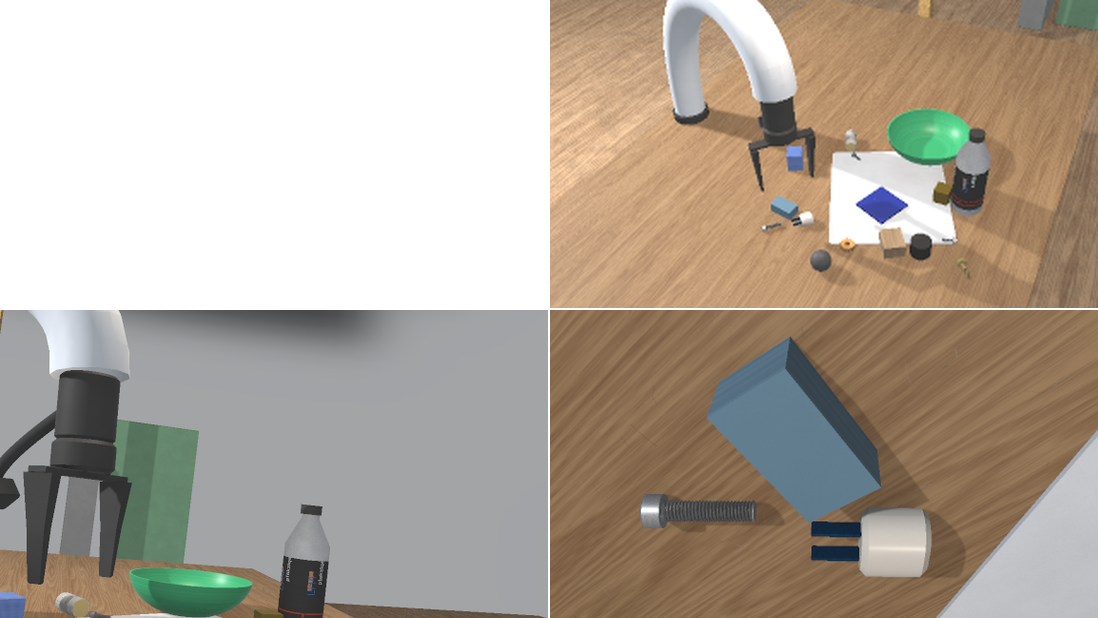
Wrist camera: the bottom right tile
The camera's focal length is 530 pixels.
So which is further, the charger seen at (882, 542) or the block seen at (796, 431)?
The charger.

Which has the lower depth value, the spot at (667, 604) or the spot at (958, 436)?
The spot at (958, 436).

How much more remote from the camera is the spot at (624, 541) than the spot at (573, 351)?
5.1 centimetres.

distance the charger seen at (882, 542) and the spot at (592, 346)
11.2 centimetres.

